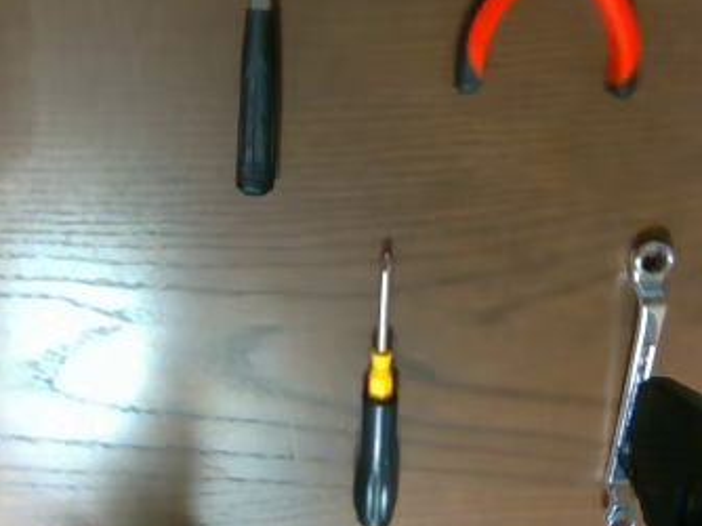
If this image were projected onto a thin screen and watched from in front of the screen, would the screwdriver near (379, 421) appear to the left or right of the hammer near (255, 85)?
Right.
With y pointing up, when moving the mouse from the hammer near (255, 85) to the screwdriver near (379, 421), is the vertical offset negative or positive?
Negative.
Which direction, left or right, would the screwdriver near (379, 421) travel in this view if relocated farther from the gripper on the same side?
Right.
